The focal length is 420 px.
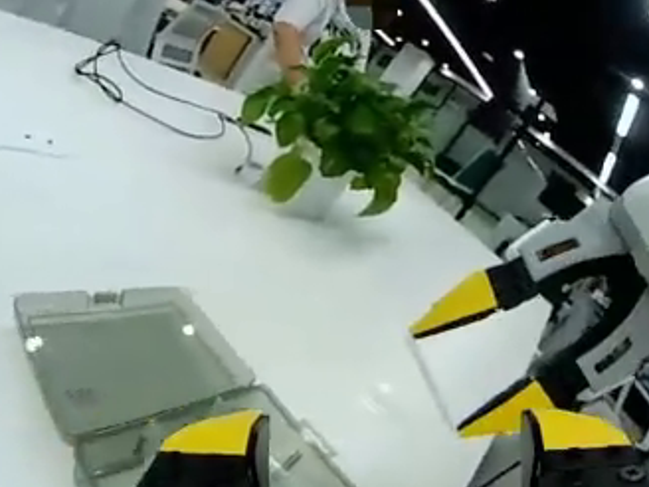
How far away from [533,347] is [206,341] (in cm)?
89.2

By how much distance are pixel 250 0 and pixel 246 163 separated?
16.091 feet

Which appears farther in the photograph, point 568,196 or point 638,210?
point 568,196

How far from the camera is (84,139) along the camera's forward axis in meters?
0.508

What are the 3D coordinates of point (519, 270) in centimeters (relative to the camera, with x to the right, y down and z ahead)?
(9.7, 1.4, 19.3)

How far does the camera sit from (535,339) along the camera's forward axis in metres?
1.015

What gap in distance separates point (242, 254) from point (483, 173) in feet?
5.949

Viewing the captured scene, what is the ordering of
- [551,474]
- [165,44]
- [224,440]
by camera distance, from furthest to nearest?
[165,44] > [224,440] > [551,474]

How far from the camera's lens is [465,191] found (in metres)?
2.060

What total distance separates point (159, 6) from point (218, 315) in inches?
41.06

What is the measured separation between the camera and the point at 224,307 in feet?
1.407

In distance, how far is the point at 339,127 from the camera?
2.182ft

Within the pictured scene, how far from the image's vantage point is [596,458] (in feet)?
0.231

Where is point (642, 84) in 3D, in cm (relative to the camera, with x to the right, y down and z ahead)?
(315.9, -163.8, 309.4)

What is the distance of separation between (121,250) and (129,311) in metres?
0.111

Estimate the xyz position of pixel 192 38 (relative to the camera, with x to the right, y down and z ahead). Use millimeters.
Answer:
(-987, -1430, 2624)

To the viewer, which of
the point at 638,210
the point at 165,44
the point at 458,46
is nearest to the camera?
the point at 638,210

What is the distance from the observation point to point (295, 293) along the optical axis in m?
0.538

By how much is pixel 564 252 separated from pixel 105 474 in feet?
0.983

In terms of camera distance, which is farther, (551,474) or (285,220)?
(285,220)

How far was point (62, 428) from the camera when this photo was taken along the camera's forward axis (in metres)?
0.184

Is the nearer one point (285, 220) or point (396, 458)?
point (396, 458)

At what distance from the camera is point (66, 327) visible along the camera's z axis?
0.827 feet
